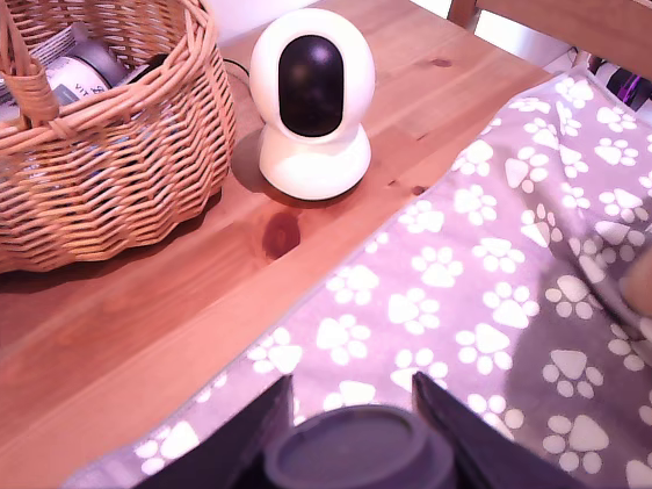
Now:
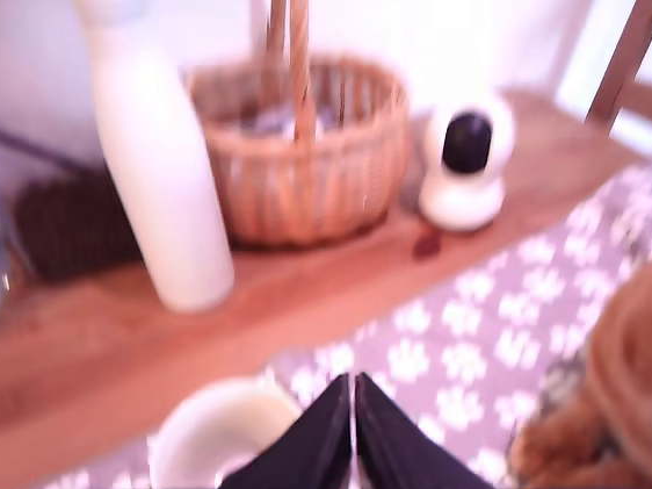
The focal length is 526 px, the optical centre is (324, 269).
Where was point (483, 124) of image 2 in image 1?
[331, 54]
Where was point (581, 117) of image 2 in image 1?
[442, 15]
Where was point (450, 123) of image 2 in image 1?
[282, 60]
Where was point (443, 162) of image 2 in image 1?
[283, 116]
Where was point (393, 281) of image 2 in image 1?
[242, 297]
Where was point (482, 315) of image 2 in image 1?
[368, 329]
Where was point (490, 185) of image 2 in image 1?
[351, 137]
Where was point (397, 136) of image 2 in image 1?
[206, 83]
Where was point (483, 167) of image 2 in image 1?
[339, 117]
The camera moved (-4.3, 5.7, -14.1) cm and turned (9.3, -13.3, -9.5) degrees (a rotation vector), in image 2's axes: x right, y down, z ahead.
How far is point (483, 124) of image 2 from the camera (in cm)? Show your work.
Match in image 1: (331, 54)
Lens distortion: small
Corrected for the turn = (331, 54) rotated by (-9.3, 13.3, 9.5) degrees = (480, 156)
Parallax in y = 156 − 124 = 32 px
Pixels from centre = 156 − 269 = -113 px
Depth = (focal length × move down − pixels from centre × move ahead) ÷ parallax = (526 × 5.7 − (-113) × (-14.1)) ÷ 32 = (2998.2 − 1593.3) ÷ 32 = 1404.9 ÷ 32 = 43.9 cm
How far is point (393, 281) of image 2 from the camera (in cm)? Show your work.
Match in image 1: (242, 297)
Lens distortion: small
Corrected for the turn = (242, 297) rotated by (-9.3, 13.3, 9.5) degrees = (353, 379)
Parallax in y = 379 − 281 = 98 px
Pixels from centre = 379 − 269 = 110 px
Depth = (focal length × move down − pixels from centre × move ahead) ÷ parallax = (526 × 5.7 − 110 × (-14.1)) ÷ 98 = (2998.2 − (-1551)) ÷ 98 = 4549.2 ÷ 98 = 46.4 cm
